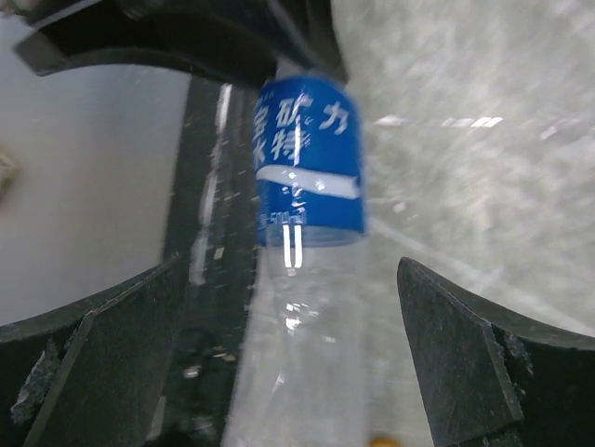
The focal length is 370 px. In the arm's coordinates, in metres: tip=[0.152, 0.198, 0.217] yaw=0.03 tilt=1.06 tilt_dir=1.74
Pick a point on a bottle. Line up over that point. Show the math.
Bottle: at (307, 143)
Going straight down, the gripper lands at: (356, 277)
Gap right in the picture: about 0.010 m (measured parallel to the ground, though from here the point appears left of the landing spot)
Gap up in the picture: about 0.047 m
Picture right, in the arm's axes = (cos(yaw), sin(yaw)) = (cos(0.03), sin(0.03)) = (1.000, 0.030)
Picture up, in the arm's axes = (-sin(yaw), cos(yaw)) = (-0.030, 1.000)
Move = gap right * picture right + gap up * picture up = 0.010 * (1.000, 0.030) + 0.047 * (-0.030, 1.000) = (0.009, 0.047) m
New position = tip + move = (0.152, 0.198) + (0.009, 0.047) = (0.161, 0.245) m
Distance to move = sqrt(0.009^2 + 0.047^2) = 0.048 m
Already lined up (within 0.02 m)? 0.048 >= 0.02, so no
